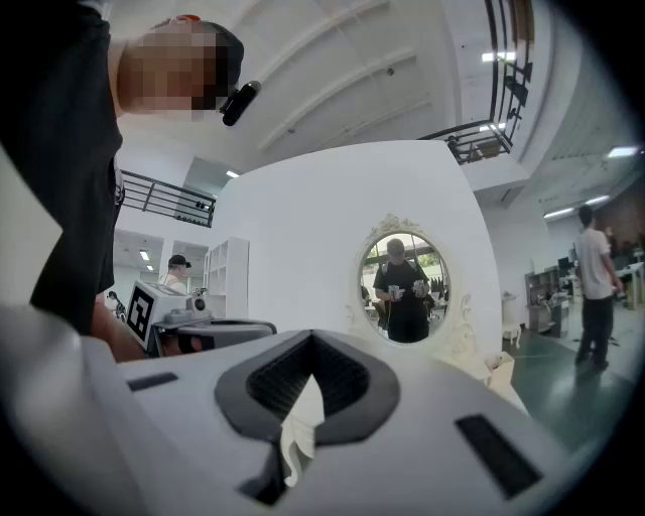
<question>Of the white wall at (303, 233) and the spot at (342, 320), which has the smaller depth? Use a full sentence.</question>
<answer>Of the white wall at (303, 233) and the spot at (342, 320), the camera is closer to the spot at (342, 320).</answer>
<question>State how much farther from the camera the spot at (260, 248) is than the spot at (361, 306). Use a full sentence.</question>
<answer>The depth of the spot at (260, 248) exceeds that of the spot at (361, 306) by 662 mm.</answer>
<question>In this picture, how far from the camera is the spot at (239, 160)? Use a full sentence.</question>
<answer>In this image, the depth of the spot at (239, 160) is roughly 3972 mm.</answer>
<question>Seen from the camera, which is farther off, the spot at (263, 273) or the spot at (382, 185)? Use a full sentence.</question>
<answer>Comparing the spot at (382, 185) and the spot at (263, 273), the more distant object is the spot at (263, 273).</answer>
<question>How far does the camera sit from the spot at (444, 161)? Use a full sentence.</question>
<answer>The distance between the lens and the spot at (444, 161) is 637 mm.</answer>
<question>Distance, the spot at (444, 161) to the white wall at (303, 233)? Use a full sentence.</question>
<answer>The straight-line distance between the spot at (444, 161) and the white wall at (303, 233) is 1038 mm.</answer>
